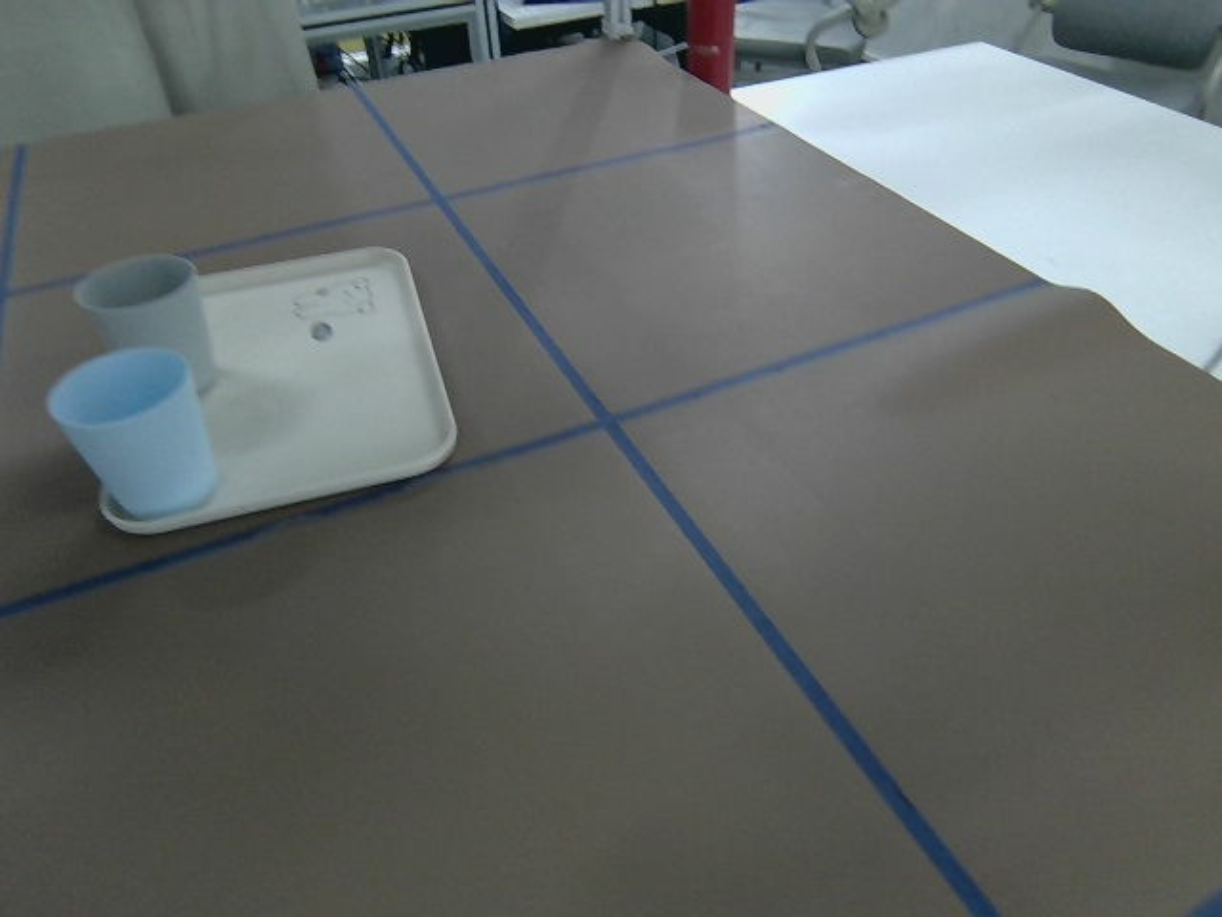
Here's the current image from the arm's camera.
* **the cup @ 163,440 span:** 4 inches
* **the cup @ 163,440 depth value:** 20 inches
